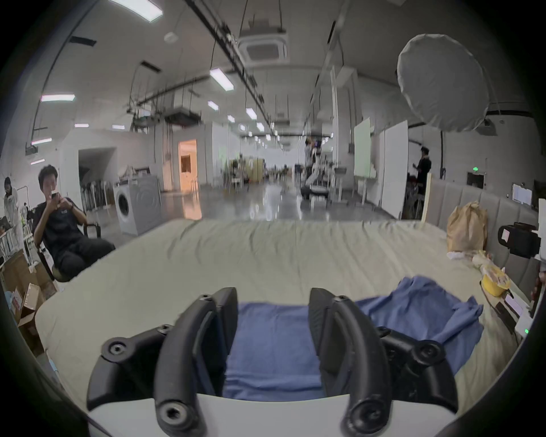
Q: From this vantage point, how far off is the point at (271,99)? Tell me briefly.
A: Depth: 6.20 metres.
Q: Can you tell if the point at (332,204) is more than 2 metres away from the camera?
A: Yes.
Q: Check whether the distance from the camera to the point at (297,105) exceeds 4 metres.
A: Yes.
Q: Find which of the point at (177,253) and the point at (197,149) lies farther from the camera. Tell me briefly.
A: I think the point at (197,149).
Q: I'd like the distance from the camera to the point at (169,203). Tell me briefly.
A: Somewhere near 4.36 metres.
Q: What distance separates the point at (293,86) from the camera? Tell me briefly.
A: Maybe 5.39 metres.
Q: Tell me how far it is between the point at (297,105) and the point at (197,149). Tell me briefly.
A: About 5.02 metres.
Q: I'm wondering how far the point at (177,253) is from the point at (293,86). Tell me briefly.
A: Around 7.65 metres, point to point.
